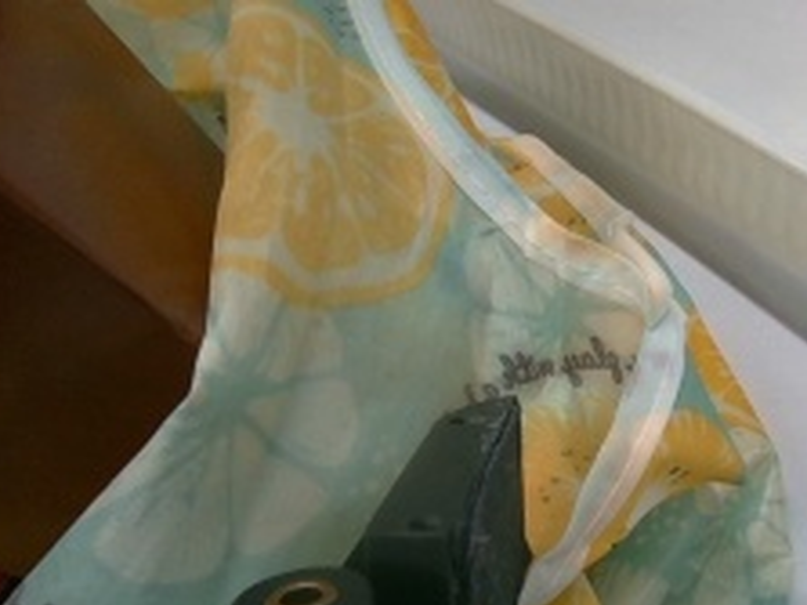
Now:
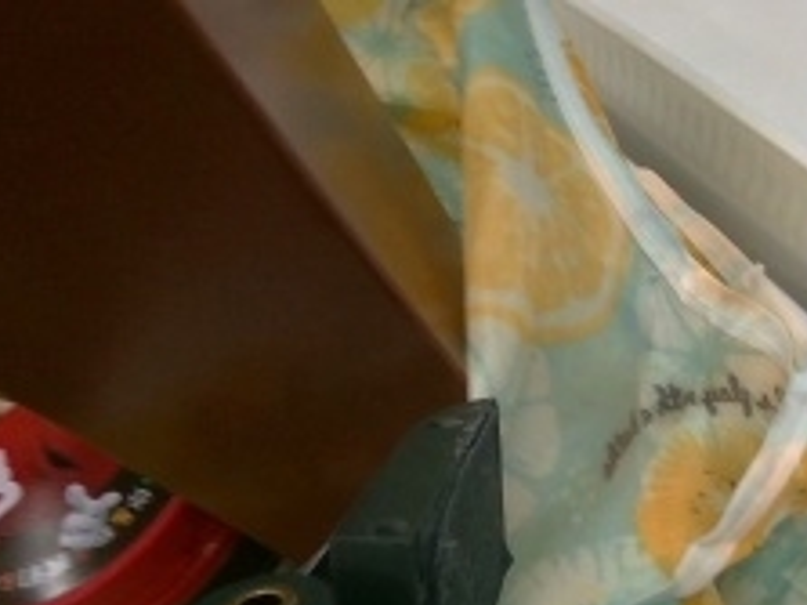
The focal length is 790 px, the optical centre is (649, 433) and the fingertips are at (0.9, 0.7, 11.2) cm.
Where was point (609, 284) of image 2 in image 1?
[425, 237]
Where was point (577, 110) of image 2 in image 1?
[385, 48]
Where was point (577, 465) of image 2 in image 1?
[386, 451]
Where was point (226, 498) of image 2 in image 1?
out of view
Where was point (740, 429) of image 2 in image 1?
[610, 399]
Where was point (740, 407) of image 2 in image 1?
[608, 374]
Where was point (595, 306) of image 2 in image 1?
[404, 262]
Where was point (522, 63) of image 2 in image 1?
[317, 1]
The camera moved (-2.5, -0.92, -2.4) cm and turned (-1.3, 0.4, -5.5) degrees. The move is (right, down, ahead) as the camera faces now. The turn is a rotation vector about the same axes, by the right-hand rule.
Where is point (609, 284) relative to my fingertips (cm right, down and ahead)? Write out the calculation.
Match in image 1: (425, 237)
Lens distortion: small
With the camera's turn undone = (425, 237) rotated by (1.3, -0.4, 5.5) degrees = (438, 196)
Shift in x = 438 - 609 = -171 px
Pixels from centre = 438 - 649 = -211 px
Depth = (focal length * move right - pixels from centre * move ahead) / shift = (790 * (-2.5) - (-211) * (-2.4)) / (-171) = (-1975 - 506.4) / (-171) = -2481.4 / (-171) = 14.5 cm
Right of the camera = (x - centre x) * depth / focal length = (609 - 649) * 14.5 / 790 = -0.7 cm
Down from the camera = (y - centre y) * depth / focal length = (284 - 433) * 14.5 / 790 = -2.7 cm
From the fingertips = (right, down, depth) - fingertips = (-0.7, -2.7, 14.5) - (0.9, 0.7, 11.2) = (-1.6, -3.4, 3.3) cm
If I closed now, would that point be between the fingertips? no
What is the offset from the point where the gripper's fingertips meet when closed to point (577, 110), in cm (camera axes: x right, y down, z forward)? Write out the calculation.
Match in image 1: (385, 48)
Lens distortion: small
With the camera's turn undone = (385, 48) rotated by (1.3, -0.4, 5.5) degrees = (415, 0)
Shift in x = 415 - 577 = -162 px
Pixels from centre = 415 - 649 = -234 px
Depth = (focal length * move right - pixels from centre * move ahead) / shift = (790 * (-2.5) - (-234) * (-2.4)) / (-162) = (-1975 - 561.6) / (-162) = -2536.6 / (-162) = 15.7 cm
Right of the camera = (x - centre x) * depth / focal length = (577 - 649) * 15.7 / 790 = -1.4 cm
Down from the camera = (y - centre y) * depth / focal length = (110 - 433) * 15.7 / 790 = -6.4 cm
From the fingertips = (right, down, depth) - fingertips = (-1.4, -6.4, 15.7) - (0.9, 0.7, 11.2) = (-2.3, -7.1, 4.5) cm
If I closed now, would that point be between the fingertips? no
